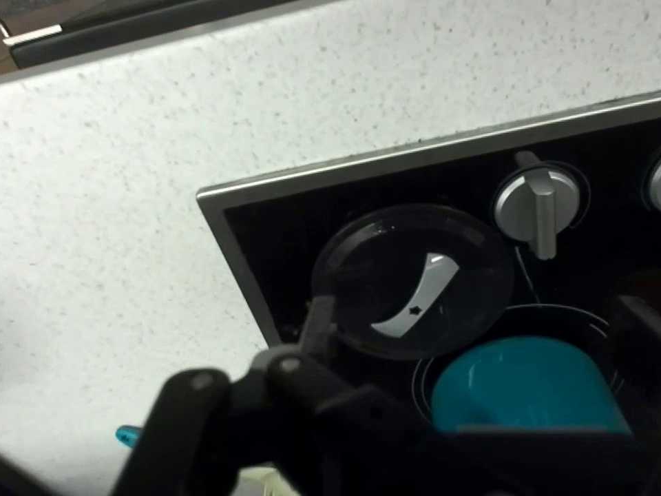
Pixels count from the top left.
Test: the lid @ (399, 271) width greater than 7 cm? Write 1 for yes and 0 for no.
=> 1
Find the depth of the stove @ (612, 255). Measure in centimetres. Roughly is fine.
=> 28 cm.
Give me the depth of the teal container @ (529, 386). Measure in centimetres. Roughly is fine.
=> 28 cm.
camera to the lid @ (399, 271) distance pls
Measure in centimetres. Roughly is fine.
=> 27 cm.
